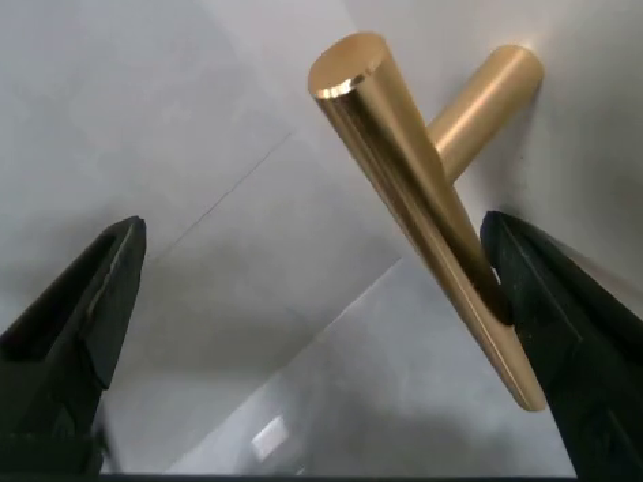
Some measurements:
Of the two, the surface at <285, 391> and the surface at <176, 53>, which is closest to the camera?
surface at <176, 53>
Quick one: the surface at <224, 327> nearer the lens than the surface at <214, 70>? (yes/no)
No.
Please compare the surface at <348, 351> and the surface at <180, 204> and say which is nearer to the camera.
surface at <180, 204>
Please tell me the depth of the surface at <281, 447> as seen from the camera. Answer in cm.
83.6
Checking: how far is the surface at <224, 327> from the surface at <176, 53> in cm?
46.0
